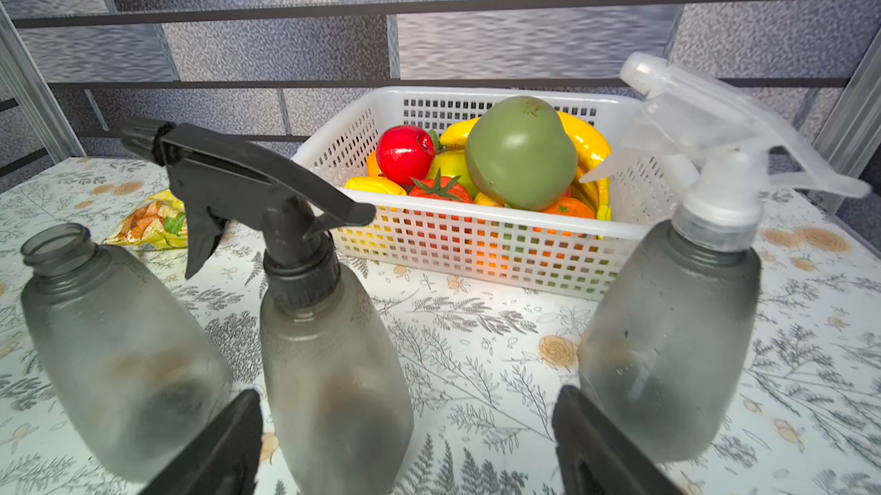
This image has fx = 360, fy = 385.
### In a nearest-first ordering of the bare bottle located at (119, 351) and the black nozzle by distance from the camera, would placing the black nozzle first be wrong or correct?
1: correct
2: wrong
1

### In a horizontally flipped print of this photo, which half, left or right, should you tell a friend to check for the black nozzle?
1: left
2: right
2

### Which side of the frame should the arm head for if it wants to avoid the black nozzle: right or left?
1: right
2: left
1

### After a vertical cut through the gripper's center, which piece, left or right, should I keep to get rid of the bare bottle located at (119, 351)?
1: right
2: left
1

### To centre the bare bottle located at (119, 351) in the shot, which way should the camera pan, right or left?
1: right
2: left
2

